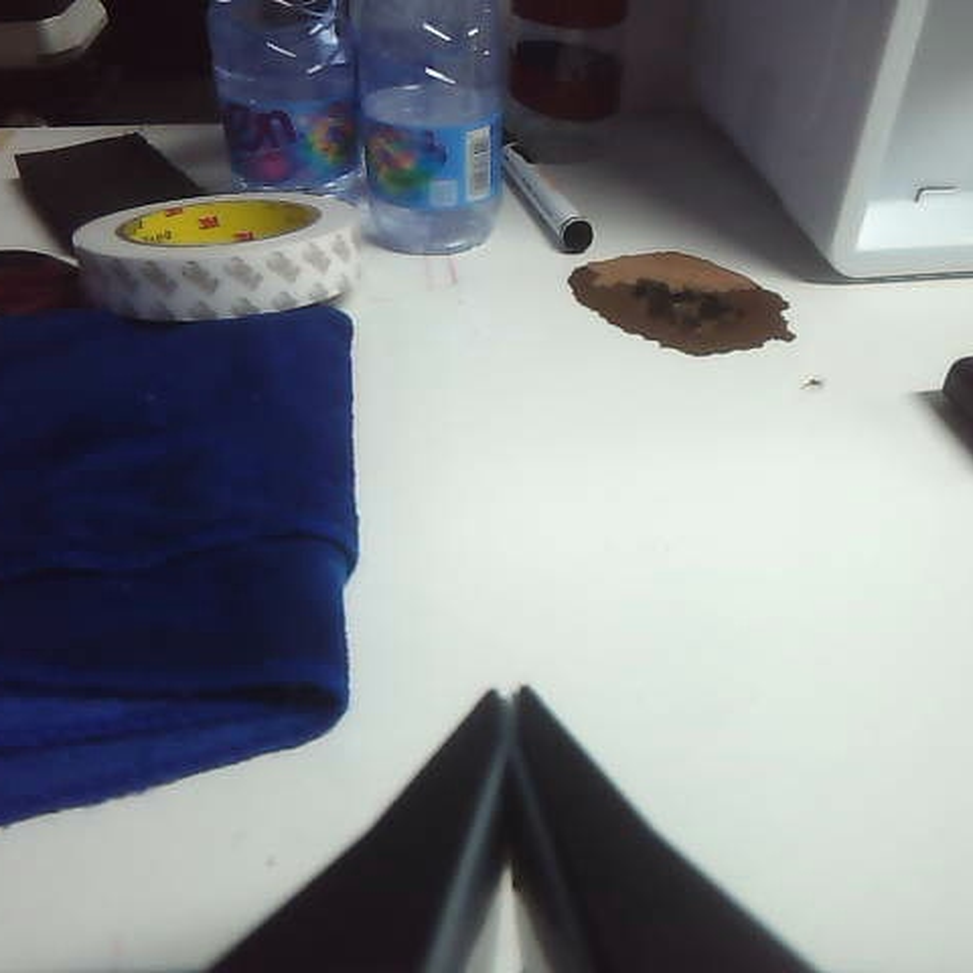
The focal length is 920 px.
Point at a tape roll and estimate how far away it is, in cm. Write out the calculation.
Location: (203, 258)
Endpoints: (82, 269), (358, 244)
Size in the image = sqrt((358 - 82)**2 + (269 - 244)**2) = 277 px
Actual size ~ 11.0 cm
Depth = focal length * actual size / size in the image = 920 * 11.0 / 277 = 36.5 cm
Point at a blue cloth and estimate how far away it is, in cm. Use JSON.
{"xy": [100, 505], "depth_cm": 27.8}
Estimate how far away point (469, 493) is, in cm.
32.2
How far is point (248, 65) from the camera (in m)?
0.431
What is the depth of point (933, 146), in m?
0.445
